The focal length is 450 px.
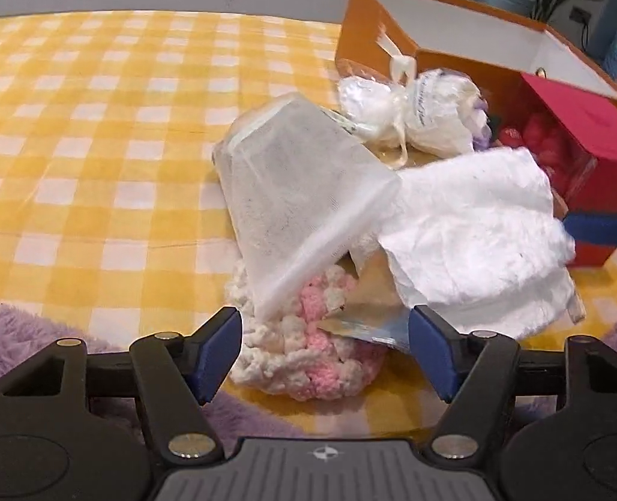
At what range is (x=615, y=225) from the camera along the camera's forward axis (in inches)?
7.18

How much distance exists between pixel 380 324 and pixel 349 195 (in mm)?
74

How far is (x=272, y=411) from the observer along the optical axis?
227 millimetres

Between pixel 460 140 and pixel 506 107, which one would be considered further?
pixel 506 107

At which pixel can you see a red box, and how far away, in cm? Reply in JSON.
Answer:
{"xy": [599, 150], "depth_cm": 25.8}

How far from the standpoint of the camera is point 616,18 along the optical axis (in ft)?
6.367

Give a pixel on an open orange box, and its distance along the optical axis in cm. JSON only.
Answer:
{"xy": [455, 30], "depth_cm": 49.9}

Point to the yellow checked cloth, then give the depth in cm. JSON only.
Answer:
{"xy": [23, 144], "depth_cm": 32.3}

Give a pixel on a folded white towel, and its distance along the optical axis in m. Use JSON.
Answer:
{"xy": [479, 240], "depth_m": 0.208}

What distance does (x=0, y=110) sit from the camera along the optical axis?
1.143 feet

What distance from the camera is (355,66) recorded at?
1.456 ft

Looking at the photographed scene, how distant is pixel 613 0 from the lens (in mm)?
1849

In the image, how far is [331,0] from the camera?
1621mm

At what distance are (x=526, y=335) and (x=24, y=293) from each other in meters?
0.287

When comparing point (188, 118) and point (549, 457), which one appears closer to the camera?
point (549, 457)

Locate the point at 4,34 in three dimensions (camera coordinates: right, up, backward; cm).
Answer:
(-42.1, 28.0, -45.3)

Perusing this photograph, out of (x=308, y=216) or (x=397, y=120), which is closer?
(x=308, y=216)

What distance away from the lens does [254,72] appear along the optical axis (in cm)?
46.1

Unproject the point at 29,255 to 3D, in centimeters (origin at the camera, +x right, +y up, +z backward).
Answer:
(-18.5, -0.8, -25.6)

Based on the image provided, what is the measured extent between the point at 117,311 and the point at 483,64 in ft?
1.061

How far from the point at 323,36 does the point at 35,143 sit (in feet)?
1.354
